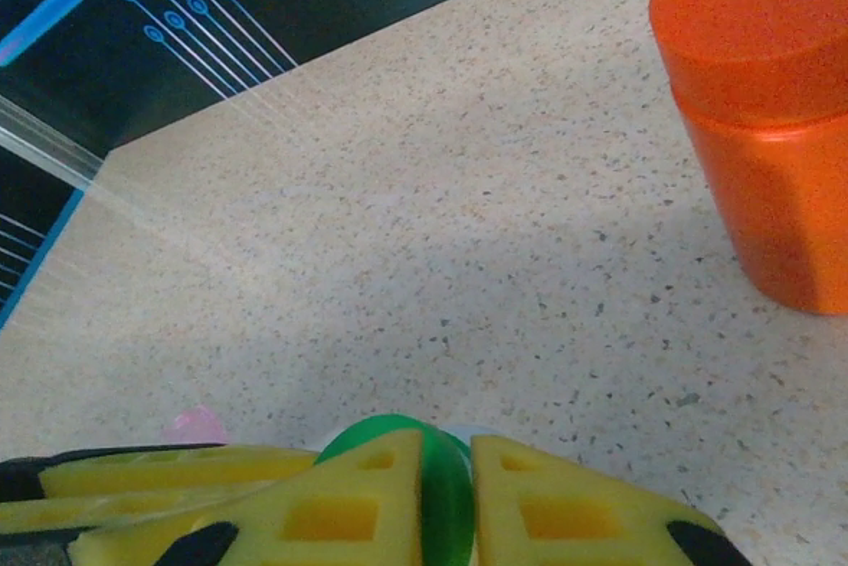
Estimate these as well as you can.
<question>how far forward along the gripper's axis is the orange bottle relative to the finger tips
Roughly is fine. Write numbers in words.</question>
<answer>Four centimetres</answer>
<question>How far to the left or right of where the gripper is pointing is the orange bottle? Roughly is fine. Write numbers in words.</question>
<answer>Right by six centimetres</answer>
